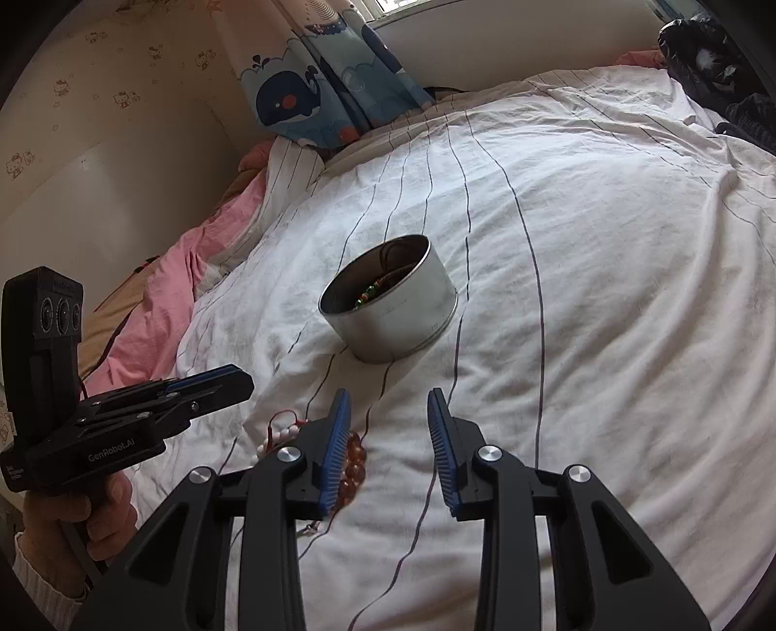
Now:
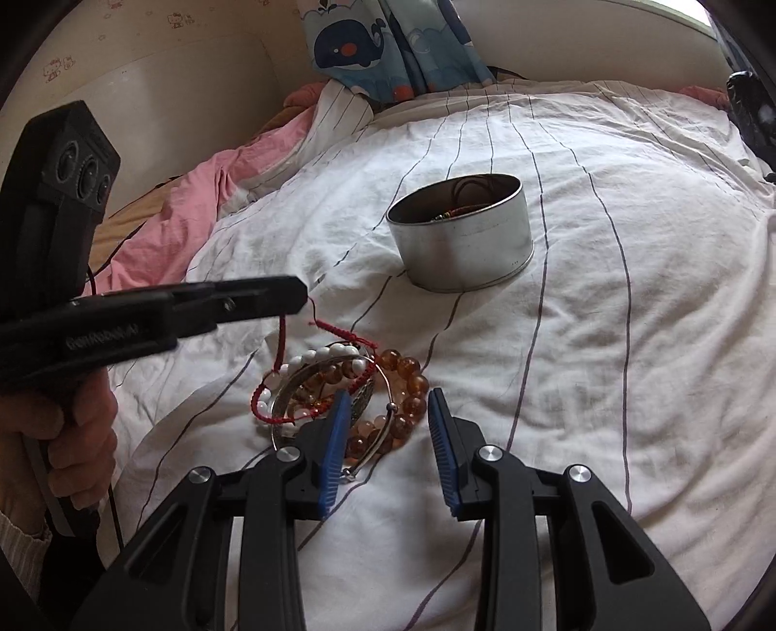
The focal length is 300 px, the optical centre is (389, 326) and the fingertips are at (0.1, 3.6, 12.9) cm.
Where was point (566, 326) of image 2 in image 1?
[481, 381]
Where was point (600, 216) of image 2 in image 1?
[521, 249]
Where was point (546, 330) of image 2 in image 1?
[460, 390]
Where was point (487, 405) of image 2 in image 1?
[410, 465]
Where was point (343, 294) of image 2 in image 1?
[296, 379]
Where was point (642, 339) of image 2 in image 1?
[557, 381]
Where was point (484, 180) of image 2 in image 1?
[406, 241]
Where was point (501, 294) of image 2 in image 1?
[422, 360]
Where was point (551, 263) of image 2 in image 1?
[466, 320]
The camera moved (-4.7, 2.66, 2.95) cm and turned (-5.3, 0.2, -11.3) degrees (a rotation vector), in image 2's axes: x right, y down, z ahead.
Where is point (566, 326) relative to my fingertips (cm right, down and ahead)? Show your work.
In image 1: (481, 381)
Lens distortion: too large to triangulate
Depth ≈ 13.7 cm
Right of the camera ≈ 9.3 cm
Down from the camera ≈ 0.0 cm
Offset = (right, down, depth) - fingertips = (9.3, 0.0, 13.7) - (0.1, 3.6, 12.9) = (9.2, -3.6, 0.8) cm
If I closed now, would that point be between the fingertips? no
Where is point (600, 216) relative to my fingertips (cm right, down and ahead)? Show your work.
In image 1: (521, 249)
Lens distortion: too large to triangulate
Depth ≈ 17.5 cm
Right of the camera ≈ 16.1 cm
Down from the camera ≈ -8.4 cm
Offset = (right, down, depth) - fingertips = (16.1, -8.4, 17.5) - (0.1, 3.6, 12.9) = (16.0, -12.0, 4.6) cm
If I closed now, would that point be between the fingertips? no
